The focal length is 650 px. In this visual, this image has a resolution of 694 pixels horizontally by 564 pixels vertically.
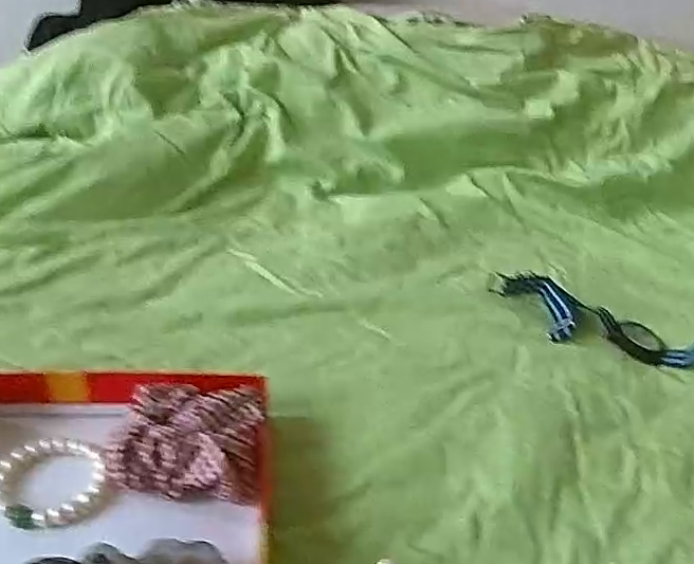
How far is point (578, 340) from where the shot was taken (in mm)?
459

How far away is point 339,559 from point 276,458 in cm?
7.6

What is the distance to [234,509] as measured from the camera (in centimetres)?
30.9

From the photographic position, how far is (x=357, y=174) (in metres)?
0.645

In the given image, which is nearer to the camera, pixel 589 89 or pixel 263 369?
pixel 263 369

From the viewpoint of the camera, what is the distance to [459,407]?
0.387 m

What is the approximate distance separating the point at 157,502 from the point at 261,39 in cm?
53.7

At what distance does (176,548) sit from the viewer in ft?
0.825

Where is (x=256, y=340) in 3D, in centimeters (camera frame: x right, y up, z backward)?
(-6.2, -3.9, -44.4)

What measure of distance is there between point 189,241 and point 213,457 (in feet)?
0.996

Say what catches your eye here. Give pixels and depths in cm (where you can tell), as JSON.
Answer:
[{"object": "blue striped watch", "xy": [635, 337], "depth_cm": 46.3}, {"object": "pink checked scrunchie", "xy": [185, 450], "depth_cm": 30.7}, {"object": "green bedspread", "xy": [487, 233], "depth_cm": 58.5}, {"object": "white pearl bracelet", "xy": [48, 481]}, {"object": "red tray", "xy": [256, 466], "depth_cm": 31.8}]

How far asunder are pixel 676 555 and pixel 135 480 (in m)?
0.290

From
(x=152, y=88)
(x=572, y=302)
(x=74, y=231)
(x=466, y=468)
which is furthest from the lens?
(x=152, y=88)

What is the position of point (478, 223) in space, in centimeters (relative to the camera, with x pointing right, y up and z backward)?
(12.0, 5.6, -59.1)

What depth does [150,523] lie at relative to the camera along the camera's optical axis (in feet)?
0.973

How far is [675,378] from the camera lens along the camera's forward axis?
432 mm

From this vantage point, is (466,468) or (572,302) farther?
(572,302)

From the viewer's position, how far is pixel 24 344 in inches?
16.83
